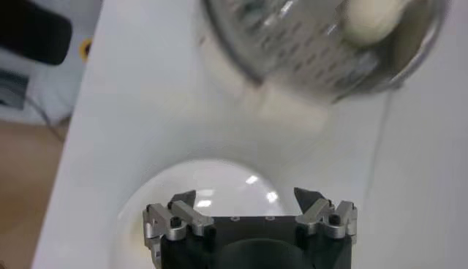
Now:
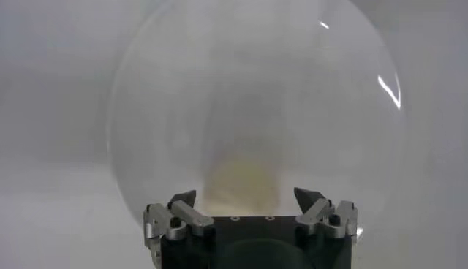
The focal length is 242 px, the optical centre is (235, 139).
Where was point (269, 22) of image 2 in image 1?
[212, 182]
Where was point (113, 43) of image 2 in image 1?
[119, 187]
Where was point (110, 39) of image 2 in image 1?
[118, 185]
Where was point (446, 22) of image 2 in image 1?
[326, 181]
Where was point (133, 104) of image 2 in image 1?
[125, 227]
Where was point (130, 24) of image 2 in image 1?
[131, 177]
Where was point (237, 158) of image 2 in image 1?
hidden
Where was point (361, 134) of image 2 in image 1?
hidden
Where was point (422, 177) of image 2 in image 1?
out of view
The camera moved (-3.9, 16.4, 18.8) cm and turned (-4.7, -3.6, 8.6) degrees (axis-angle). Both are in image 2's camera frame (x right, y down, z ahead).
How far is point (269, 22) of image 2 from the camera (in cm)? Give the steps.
Same point in image 1: (212, 182)
Lens distortion: small
Without the rotation = (212, 182) rotated by (4.7, 3.6, -8.6) degrees = (233, 164)
Parallax in y = 164 - 22 = 142 px
Pixels from centre = 164 - 139 = 25 px
Depth = (focal length · move down - pixels from centre · move ahead) / parallax = (242 · 16.4 - 25 · 18.8) / 142 = (3968.8 - 470) / 142 = 3498.8 / 142 = 24.6 cm
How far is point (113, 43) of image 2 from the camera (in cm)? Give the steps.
Same point in image 1: (119, 187)
Lens distortion: small
Without the rotation = (119, 187) rotated by (4.7, 3.6, -8.6) degrees = (145, 181)
Parallax in y = 181 - 43 = 138 px
Pixels from centre = 181 - 139 = 42 px
Depth = (focal length · move down - pixels from centre · move ahead) / parallax = (242 · 16.4 - 42 · 18.8) / 138 = (3968.8 - 789.6) / 138 = 3179.2 / 138 = 23.0 cm
